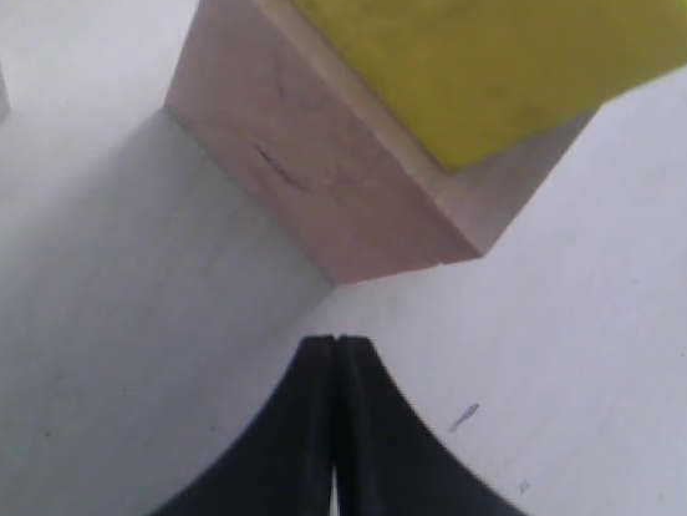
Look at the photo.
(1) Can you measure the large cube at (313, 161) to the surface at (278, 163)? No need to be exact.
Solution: ~18 mm
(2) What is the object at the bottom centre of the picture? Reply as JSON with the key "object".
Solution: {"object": "dark gripper fingers"}
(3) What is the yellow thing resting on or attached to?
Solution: The yellow thing is on the pale, pinkish-tan block.
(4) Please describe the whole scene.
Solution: A pale, pinkish-tan block with a yellow piece on it sits on a whitish surface with a few dark marks. The dark tips of a gripper point towards it from the bottom edge, and a soft shadow falls to the left of the block.
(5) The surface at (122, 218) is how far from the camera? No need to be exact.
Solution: ~176 mm
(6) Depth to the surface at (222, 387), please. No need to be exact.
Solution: ~181 mm
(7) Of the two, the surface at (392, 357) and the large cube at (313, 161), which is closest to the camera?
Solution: The large cube at (313, 161)
